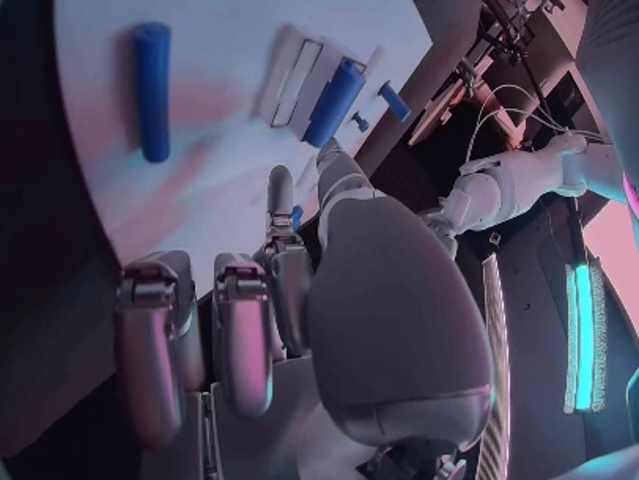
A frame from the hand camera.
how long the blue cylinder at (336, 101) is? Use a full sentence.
The physical length of the blue cylinder at (336, 101) comes to roughly 6.2 centimetres.

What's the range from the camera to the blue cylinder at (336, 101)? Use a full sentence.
The depth of the blue cylinder at (336, 101) is 14.4 centimetres.

